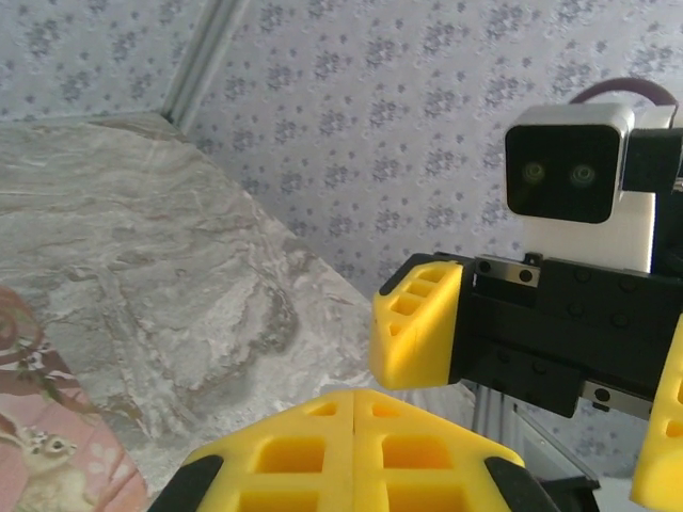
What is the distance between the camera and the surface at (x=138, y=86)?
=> 0.659 m
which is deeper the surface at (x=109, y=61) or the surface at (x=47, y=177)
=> The surface at (x=109, y=61)
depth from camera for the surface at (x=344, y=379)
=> 0.530 m
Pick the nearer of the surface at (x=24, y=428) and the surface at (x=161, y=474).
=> The surface at (x=24, y=428)
